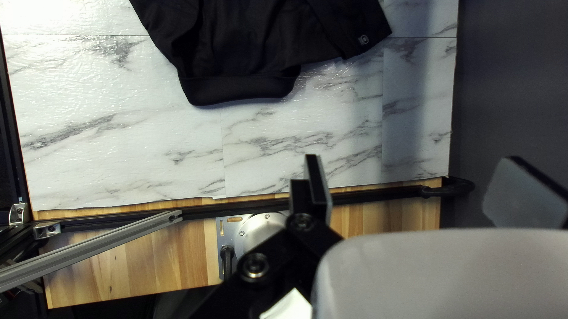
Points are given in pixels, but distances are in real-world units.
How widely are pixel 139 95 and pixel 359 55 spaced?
1.271 feet

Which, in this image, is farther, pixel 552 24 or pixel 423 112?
pixel 423 112

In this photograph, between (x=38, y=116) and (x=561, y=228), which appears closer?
(x=561, y=228)

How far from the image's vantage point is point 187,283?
574 millimetres

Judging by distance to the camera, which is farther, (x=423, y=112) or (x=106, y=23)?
(x=423, y=112)

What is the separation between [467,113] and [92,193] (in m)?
0.71

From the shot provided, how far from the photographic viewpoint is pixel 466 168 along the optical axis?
2.118ft

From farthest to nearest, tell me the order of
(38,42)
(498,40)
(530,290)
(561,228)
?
(498,40)
(38,42)
(561,228)
(530,290)

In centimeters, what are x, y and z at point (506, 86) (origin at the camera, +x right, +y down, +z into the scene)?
(40.5, -13.1, 55.2)

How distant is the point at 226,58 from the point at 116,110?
194 millimetres

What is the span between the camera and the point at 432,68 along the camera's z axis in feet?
1.98

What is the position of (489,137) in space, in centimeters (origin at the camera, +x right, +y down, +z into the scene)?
(40.1, -4.3, 59.2)

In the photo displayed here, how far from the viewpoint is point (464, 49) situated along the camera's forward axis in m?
0.62

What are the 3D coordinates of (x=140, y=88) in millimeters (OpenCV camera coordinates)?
(-220, -116, 501)

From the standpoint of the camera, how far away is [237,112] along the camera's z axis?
1.770ft

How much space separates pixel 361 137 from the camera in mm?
595

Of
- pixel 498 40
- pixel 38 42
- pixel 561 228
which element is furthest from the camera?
pixel 498 40

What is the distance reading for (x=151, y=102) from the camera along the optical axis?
0.51m

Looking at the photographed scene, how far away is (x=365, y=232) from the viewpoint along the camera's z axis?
0.63m

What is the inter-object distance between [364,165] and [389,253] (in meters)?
0.55

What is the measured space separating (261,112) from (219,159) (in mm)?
111

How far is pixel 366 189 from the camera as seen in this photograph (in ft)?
2.02

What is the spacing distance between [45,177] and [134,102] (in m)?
0.18
